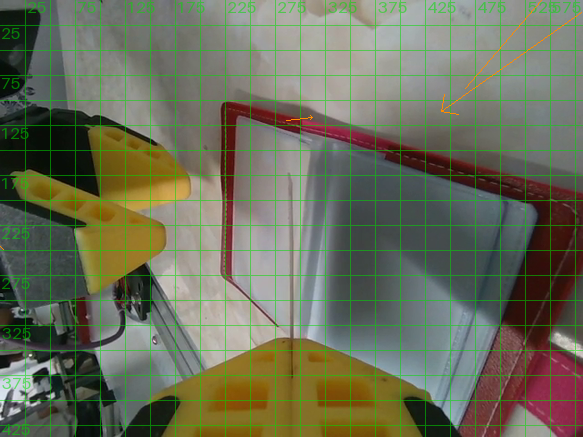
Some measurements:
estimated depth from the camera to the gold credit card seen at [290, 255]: 0.162 metres.
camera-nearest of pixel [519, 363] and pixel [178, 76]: Pixel [519, 363].
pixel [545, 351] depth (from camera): 0.093 metres.
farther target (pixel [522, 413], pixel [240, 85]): Pixel [240, 85].
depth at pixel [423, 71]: 0.106 metres.
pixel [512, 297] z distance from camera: 0.094 metres.
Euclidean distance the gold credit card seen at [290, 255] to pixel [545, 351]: 0.098 metres.
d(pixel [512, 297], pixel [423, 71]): 0.069 metres.
